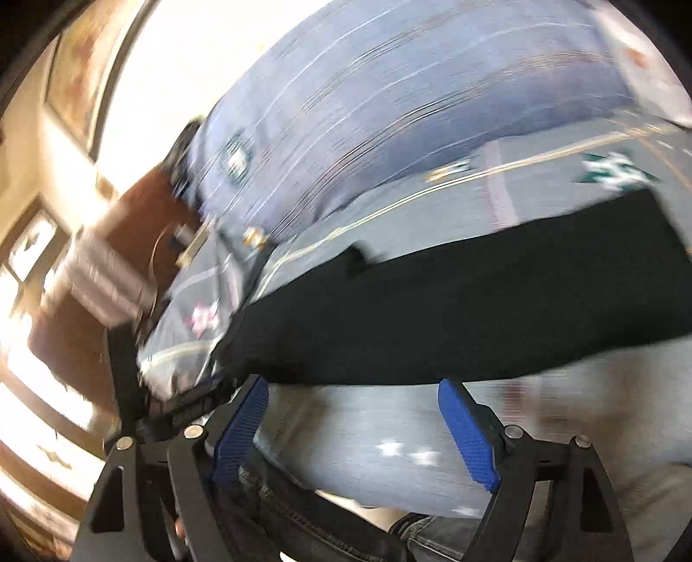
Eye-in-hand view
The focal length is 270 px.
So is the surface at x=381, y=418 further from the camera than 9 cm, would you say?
yes
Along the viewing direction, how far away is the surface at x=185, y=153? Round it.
around 64 cm
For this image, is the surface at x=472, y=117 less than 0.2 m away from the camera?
no
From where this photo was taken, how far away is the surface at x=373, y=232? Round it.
around 36 cm
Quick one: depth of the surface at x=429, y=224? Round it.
around 29 cm
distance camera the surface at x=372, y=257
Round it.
around 32 cm
